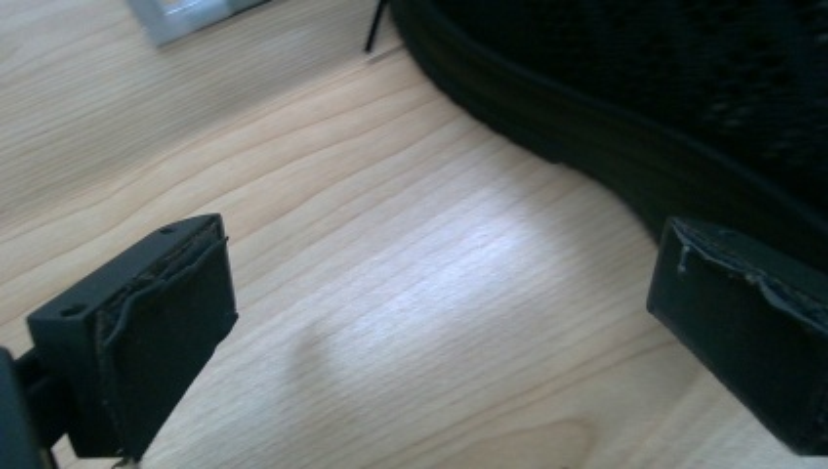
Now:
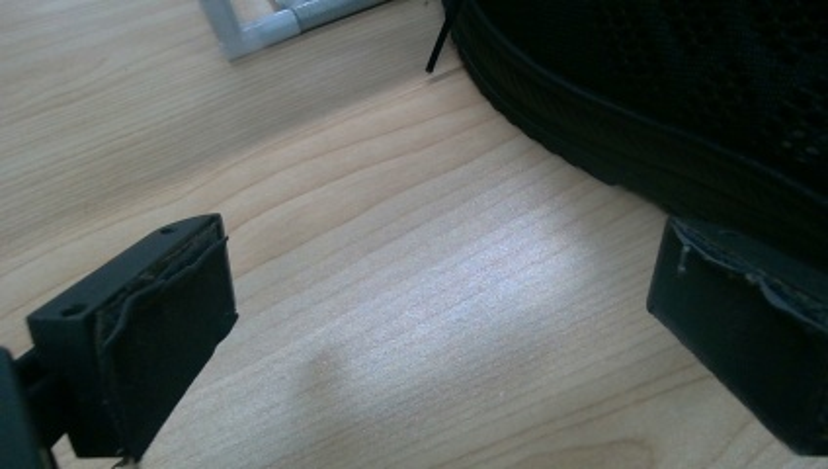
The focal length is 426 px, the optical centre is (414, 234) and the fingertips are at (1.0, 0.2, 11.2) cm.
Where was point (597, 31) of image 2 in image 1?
[527, 5]
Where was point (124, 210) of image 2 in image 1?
[44, 213]
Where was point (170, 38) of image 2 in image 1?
[90, 23]
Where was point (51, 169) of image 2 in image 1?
out of view
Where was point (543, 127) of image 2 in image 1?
[485, 107]
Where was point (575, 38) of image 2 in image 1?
[507, 12]
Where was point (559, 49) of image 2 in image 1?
[493, 25]
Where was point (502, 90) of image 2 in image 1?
[442, 69]
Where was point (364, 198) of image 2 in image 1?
[302, 188]
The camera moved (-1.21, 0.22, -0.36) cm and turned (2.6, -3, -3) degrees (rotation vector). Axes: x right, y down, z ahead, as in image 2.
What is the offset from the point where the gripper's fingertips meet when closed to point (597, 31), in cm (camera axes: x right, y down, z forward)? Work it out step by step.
Same point in image 1: (527, 5)
Lens distortion: small
Corrected for the turn = (527, 5) rotated by (-2.6, 3, 3) degrees = (560, 33)
Disparity in x = 560 − 597 = -37 px
Pixels from centre = 560 − 414 = 146 px
Depth = (focal length × move right − pixels from centre × move ahead) ÷ disparity = (426 × (-1.21) − 146 × (-0.36)) ÷ (-37) = (-515.46 − (-52.56)) ÷ (-37) = -462.9 ÷ (-37) = 12.5 cm
Right of the camera = (x − centre x) × depth ÷ focal length = (597 − 414) × 12.5 ÷ 426 = 5.4 cm
Down from the camera = (y − centre y) × depth ÷ focal length = (31 − 234) × 12.5 ÷ 426 = -6.0 cm
From the fingertips = (right, down, depth) − fingertips = (5.4, -6.0, 12.5) − (1.0, 0.2, 11.2) = (4.4, -6.2, 1.3) cm
Between the fingers? no
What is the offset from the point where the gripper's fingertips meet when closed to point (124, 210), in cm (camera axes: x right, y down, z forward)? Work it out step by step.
Same point in image 1: (44, 213)
Lens distortion: small
Corrected for the turn = (44, 213) rotated by (-2.6, 3, 3) degrees = (83, 215)
Disparity in x = 83 − 124 = -41 px
Pixels from centre = 83 − 414 = -331 px
Depth = (focal length × move right − pixels from centre × move ahead) ÷ disparity = (426 × (-1.21) − (-331) × (-0.36)) ÷ (-41) = (-515.46 − 119.16) ÷ (-41) = -634.62 ÷ (-41) = 15.5 cm
Right of the camera ≈ -10.7 cm
Down from the camera ≈ -0.9 cm
From the fingertips = (right, down, depth) − fingertips = (-10.7, -0.9, 15.5) − (1.0, 0.2, 11.2) = (-11.7, -1.1, 4.3) cm
Between the fingers? no
